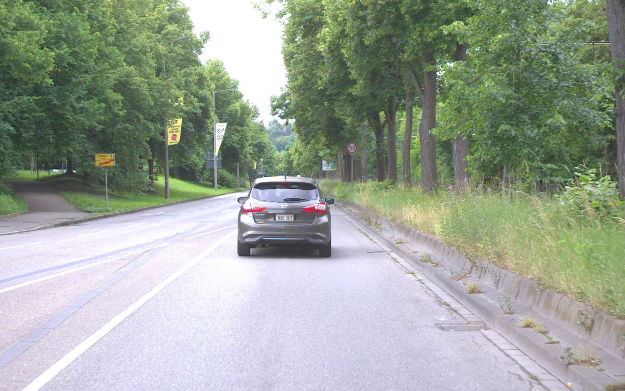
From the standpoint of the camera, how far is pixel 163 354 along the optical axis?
31.5ft

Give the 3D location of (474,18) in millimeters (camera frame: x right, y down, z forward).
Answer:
(4094, -4284, 27792)

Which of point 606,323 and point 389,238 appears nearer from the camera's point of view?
point 606,323

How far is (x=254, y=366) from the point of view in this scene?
9.07m

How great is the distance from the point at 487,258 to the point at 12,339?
6908 mm

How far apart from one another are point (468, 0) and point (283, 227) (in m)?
10.6

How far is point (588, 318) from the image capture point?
915 cm

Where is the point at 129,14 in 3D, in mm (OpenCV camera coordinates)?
(-11125, -10821, 68545)

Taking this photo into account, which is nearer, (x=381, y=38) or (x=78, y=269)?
(x=78, y=269)

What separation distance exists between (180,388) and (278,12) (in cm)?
3388

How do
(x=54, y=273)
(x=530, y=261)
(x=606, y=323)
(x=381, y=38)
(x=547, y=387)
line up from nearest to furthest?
(x=547, y=387) → (x=606, y=323) → (x=530, y=261) → (x=54, y=273) → (x=381, y=38)

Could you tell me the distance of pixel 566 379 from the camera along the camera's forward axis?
833cm

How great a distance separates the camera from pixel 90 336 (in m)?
10.7

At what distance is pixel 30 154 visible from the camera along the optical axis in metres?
49.5

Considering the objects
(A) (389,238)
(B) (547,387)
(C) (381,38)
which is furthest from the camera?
(C) (381,38)

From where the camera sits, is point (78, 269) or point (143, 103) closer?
point (78, 269)

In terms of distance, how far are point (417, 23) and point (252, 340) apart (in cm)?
1918

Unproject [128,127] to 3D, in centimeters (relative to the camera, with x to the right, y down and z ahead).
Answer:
(-1077, -374, 6588)

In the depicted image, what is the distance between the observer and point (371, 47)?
107 ft

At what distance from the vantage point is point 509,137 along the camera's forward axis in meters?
22.5

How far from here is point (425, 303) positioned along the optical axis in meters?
13.7

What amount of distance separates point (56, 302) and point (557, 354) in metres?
6.69

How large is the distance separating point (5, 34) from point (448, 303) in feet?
97.0
